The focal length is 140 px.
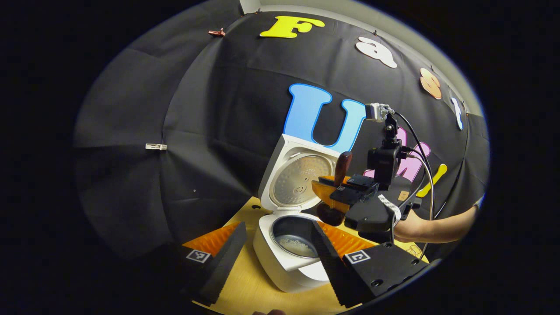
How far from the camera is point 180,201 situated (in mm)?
569

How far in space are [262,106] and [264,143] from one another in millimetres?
173

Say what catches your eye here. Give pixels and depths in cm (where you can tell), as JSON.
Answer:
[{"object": "inner pot", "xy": [293, 245], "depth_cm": 40.1}, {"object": "white rice cooker", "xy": [280, 273]}, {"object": "cable", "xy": [432, 185]}, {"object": "dark wooden spoon", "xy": [342, 166]}, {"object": "pale wooden table", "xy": [251, 291]}]

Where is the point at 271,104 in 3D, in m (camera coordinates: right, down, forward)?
(-0.033, -0.248, 0.503)

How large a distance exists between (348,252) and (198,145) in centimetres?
66.6

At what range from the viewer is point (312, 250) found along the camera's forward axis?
0.38 m

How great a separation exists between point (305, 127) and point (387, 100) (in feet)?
1.32

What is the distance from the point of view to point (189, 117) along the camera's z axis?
0.49 m

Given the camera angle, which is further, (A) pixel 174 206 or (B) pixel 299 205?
(A) pixel 174 206

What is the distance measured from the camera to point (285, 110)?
0.50 m

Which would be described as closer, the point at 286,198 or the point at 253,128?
the point at 286,198

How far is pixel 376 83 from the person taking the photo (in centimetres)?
39.6

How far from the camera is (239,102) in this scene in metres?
0.52

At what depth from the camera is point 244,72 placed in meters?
0.46

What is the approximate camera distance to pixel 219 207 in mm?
711

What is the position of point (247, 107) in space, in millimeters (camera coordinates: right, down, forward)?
(-128, -245, 521)

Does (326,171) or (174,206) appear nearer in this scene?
(326,171)

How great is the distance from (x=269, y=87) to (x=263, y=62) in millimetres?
140
